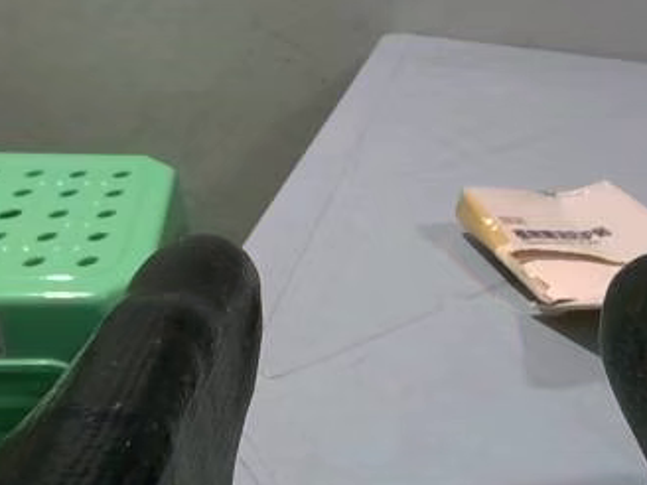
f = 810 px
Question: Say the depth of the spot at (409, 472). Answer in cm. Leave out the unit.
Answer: 24

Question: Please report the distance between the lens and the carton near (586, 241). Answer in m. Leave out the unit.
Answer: 0.36

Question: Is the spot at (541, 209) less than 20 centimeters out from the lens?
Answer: no

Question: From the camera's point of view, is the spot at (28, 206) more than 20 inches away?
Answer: yes

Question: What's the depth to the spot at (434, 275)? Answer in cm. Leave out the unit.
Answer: 35

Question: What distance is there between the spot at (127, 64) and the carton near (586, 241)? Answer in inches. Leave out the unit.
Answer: 25

